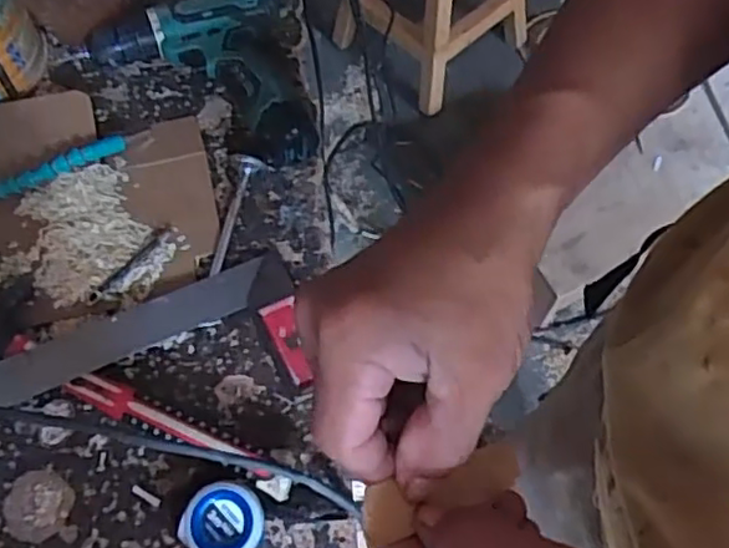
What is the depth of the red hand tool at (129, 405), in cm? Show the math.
Edge pixels: (74, 379), (271, 477)
Actual size across the view ≈ 16.2 cm
Apparent size = √((271 − 74)² + (477 − 379)²) = 220 px
Focal length ≈ 750 px
Depth = focal length × actual size ÷ apparent size = 750 × 16.2 ÷ 220 = 55.2 cm
